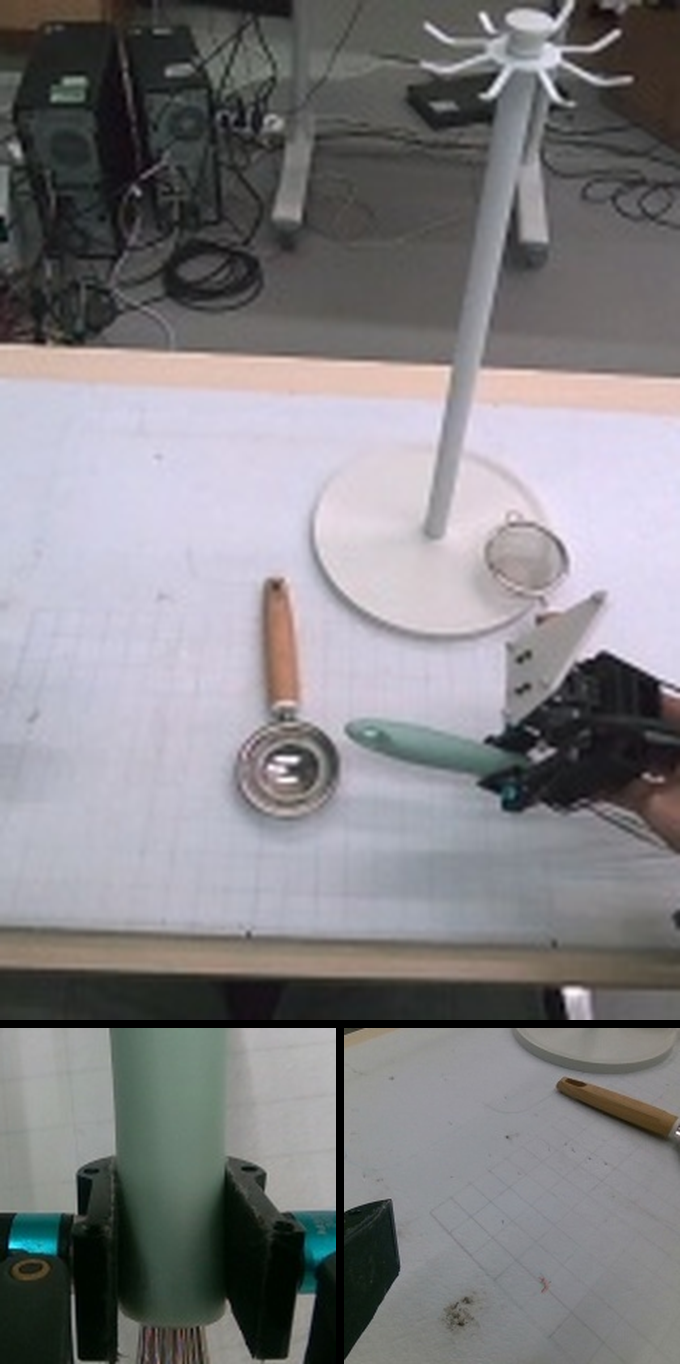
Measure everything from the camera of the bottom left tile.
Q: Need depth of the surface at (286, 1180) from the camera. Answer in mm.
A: ~158 millimetres
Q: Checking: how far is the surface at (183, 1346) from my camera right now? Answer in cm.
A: ~9.3 centimetres
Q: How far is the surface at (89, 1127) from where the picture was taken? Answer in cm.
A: ~15.5 centimetres
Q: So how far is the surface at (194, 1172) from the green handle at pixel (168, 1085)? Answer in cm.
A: ~1.7 centimetres
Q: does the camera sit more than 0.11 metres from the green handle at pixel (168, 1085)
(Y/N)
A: N
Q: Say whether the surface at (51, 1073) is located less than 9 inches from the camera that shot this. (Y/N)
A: Y
